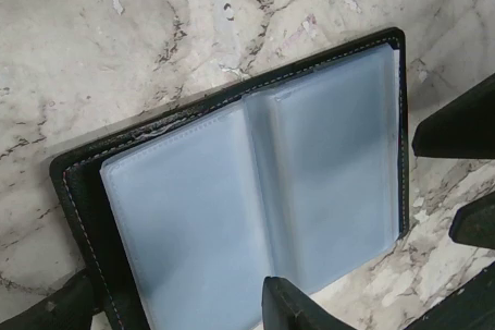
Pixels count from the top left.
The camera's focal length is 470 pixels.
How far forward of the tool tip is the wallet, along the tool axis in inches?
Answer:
2 inches
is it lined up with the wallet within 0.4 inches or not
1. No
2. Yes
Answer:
1
